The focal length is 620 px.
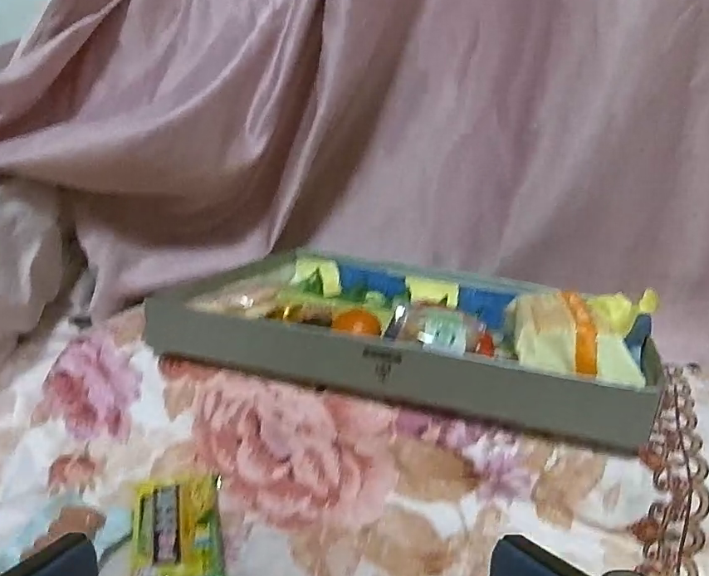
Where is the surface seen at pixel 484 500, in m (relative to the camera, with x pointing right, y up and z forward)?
(0.081, -0.127, 0.354)

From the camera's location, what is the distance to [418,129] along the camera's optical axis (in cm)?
66.8

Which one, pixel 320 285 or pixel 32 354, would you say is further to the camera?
pixel 320 285

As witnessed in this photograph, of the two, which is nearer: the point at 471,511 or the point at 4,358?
the point at 471,511

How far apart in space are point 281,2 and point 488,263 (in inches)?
13.74

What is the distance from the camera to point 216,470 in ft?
1.273

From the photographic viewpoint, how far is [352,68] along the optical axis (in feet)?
1.908

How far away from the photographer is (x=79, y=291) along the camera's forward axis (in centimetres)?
56.5

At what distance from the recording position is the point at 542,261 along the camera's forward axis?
0.635m

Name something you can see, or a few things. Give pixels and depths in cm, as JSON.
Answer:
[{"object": "shallow grey snack-filled box", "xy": [395, 376], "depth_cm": 35.8}, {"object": "floral bedspread", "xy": [370, 562], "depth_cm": 31.7}, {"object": "yellow wrapped snack bar", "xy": [177, 537], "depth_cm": 31.5}]

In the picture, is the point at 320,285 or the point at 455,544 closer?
the point at 455,544

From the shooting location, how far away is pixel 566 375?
1.047 ft

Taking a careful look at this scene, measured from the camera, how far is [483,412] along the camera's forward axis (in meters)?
0.345

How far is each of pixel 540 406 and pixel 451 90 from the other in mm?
430

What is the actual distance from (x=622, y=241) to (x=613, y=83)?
167 millimetres

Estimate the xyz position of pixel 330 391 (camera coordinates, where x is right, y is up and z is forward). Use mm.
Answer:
(-15, -66, 391)

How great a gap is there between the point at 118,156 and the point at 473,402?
352mm

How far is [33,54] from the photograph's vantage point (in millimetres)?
543
